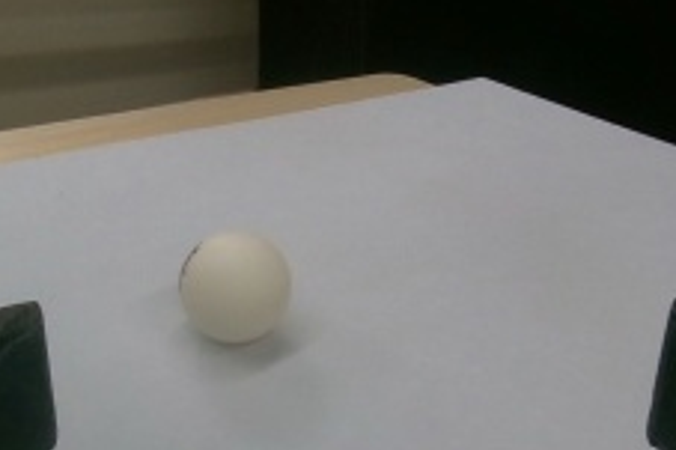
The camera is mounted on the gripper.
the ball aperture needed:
1.5 in
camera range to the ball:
8.5 in
